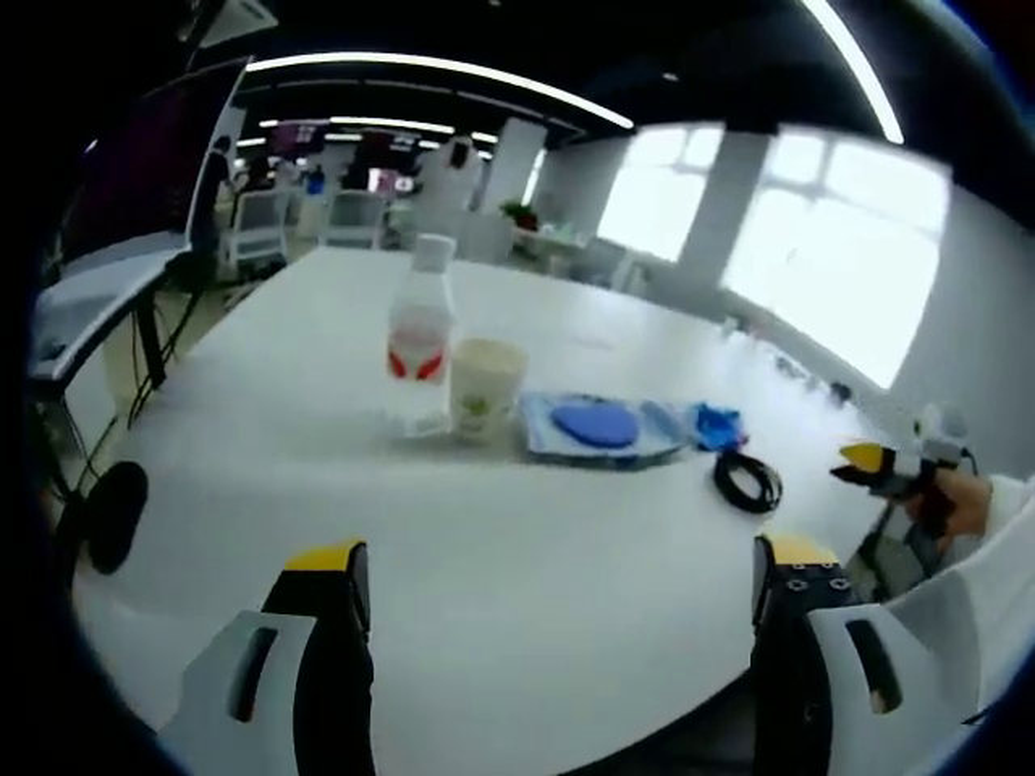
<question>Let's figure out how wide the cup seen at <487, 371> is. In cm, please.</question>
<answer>Close to 5.9 cm.</answer>
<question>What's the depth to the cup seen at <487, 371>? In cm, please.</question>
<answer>Its depth is about 27.8 cm.</answer>
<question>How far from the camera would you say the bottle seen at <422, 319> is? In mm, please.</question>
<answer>It's about 243 mm away.</answer>
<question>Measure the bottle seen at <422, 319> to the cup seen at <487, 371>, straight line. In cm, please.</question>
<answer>Roughly 6.8 cm in a straight line.</answer>
